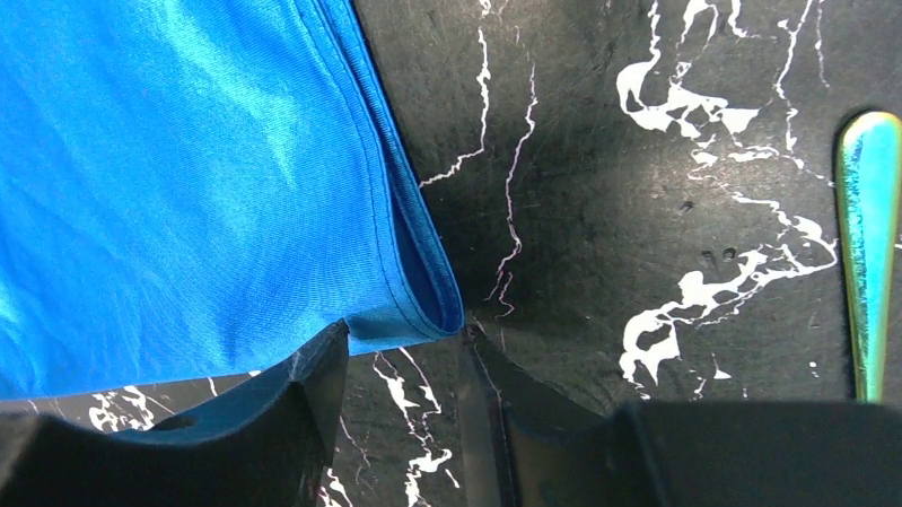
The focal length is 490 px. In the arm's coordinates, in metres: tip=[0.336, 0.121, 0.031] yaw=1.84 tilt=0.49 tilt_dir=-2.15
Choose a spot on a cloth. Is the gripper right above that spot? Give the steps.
Cloth: pixel (185, 211)
Spot straight below the gripper: (407, 319)
Error right in the picture ≈ -0.086 m
Error up in the picture ≈ 0.024 m
Picture right, in the arm's axes = (cos(yaw), sin(yaw)) = (cos(1.84), sin(1.84)) = (-0.266, 0.964)
Picture up, in the arm's axes = (-sin(yaw), cos(yaw)) = (-0.964, -0.266)
Move = error right · picture right + error up · picture up = -0.086 · (-0.266, 0.964) + 0.024 · (-0.964, -0.266) = (0.000, -0.089) m
Goal = tip + move = (0.336, 0.121) + (0.000, -0.089) = (0.336, 0.032) m
Distance to move = √(0.000² + (-0.089)²) = 0.089 m
Lined up (within 0.02 m)? 0.089 ≥ 0.02, so no
